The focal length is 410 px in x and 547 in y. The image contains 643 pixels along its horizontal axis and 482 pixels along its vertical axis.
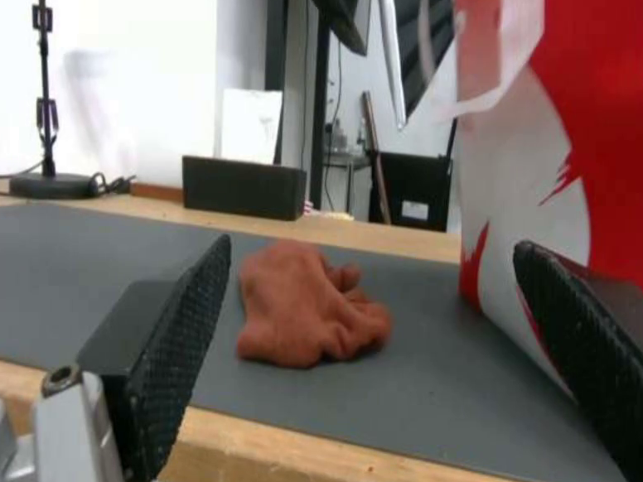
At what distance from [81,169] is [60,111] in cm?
11.3

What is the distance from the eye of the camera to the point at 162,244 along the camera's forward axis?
0.544 metres

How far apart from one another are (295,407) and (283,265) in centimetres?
11.5

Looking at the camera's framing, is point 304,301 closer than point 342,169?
Yes

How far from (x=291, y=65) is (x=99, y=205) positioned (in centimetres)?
58.4

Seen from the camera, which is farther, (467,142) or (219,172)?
(219,172)

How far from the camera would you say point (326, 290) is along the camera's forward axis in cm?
30.4

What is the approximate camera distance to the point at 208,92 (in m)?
0.903

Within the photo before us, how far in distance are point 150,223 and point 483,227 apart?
1.723 ft

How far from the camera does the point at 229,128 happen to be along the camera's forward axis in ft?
2.766

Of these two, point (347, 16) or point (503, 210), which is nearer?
point (503, 210)

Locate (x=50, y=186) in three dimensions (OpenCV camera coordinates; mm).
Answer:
(-507, -77, 778)

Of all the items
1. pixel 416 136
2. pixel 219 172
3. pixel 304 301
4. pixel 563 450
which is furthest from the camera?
pixel 416 136

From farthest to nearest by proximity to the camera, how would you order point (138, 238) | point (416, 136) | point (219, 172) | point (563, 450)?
point (416, 136) → point (219, 172) → point (138, 238) → point (563, 450)

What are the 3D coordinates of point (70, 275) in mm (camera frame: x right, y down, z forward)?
(-246, 26, 407)

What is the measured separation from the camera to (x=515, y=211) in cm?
30.8

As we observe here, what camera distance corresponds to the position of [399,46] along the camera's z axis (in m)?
1.357

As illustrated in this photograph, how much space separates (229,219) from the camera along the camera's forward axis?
30.21 inches

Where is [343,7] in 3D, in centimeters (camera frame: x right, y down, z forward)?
(6.8, -52.5, 120.6)

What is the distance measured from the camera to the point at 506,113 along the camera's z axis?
0.306 metres

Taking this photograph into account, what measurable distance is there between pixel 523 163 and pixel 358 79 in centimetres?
255.9

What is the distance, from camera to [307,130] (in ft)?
4.428

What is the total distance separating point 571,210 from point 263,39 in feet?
3.224
